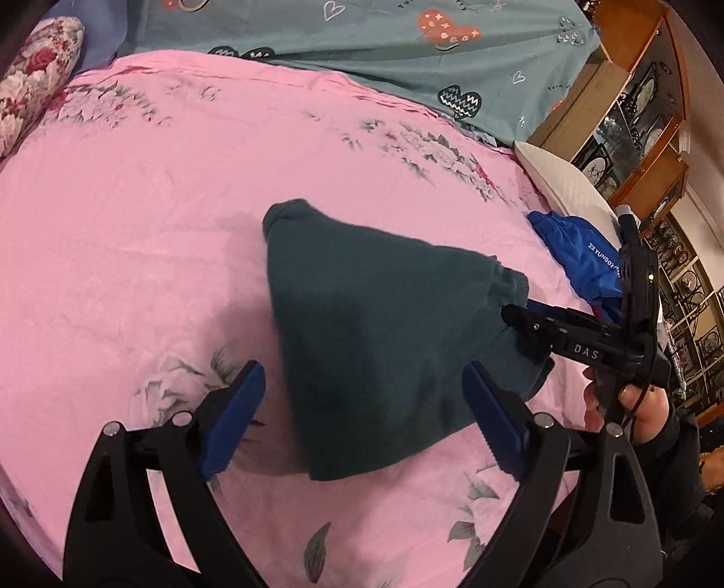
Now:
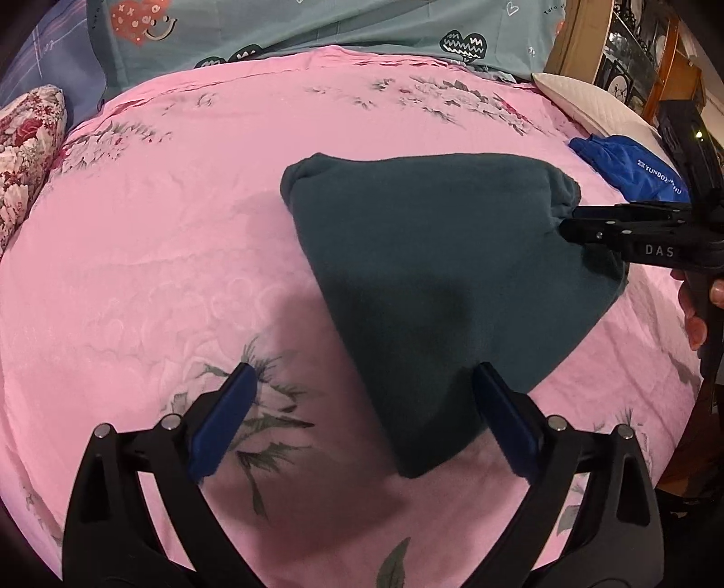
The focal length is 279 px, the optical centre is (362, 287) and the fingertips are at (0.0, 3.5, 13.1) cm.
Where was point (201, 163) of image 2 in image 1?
[194, 162]
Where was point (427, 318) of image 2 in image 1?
[364, 367]
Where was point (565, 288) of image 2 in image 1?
[490, 362]
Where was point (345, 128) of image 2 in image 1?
[327, 165]
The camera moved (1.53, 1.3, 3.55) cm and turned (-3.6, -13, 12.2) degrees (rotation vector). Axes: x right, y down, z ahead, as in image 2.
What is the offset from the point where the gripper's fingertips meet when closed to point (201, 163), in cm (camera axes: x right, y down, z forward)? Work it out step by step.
In image 1: (194, 162)
Lens distortion: too large to triangulate
Depth by eye ≈ 22.0 cm
Right of the camera ≈ -15.8 cm
Down from the camera ≈ -12.2 cm
From the fingertips = (right, down, depth) − fingertips = (-15.8, -12.2, 22.0) − (0.0, 3.5, 13.1) = (-15.8, -15.7, 8.9) cm
Between the fingers? no
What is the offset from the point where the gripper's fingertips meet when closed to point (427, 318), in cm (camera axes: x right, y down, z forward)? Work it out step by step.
In image 1: (364, 367)
Lens distortion: too large to triangulate
Depth by eye ≈ 12.3 cm
Right of the camera = (x − centre x) × depth ÷ focal length = (427 − 362) × 12.3 ÷ 279 = 2.9 cm
Down from the camera = (y − centre y) × depth ÷ focal length = (318 − 287) × 12.3 ÷ 279 = 1.4 cm
From the fingertips = (right, down, depth) − fingertips = (2.9, 1.4, 12.3) − (0.0, 3.5, 13.1) = (2.9, -2.1, -0.8) cm
Between the fingers? no
